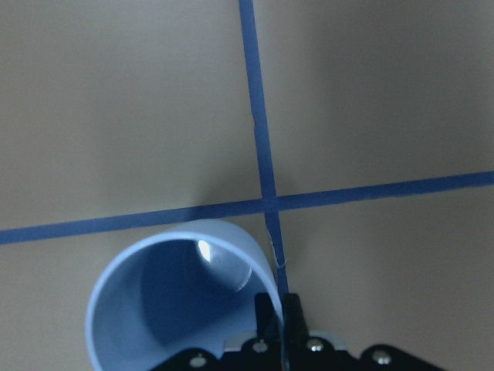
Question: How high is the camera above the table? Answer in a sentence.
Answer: It's 253 mm up.

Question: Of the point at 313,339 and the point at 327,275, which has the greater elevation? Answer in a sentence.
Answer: It's the point at 313,339.

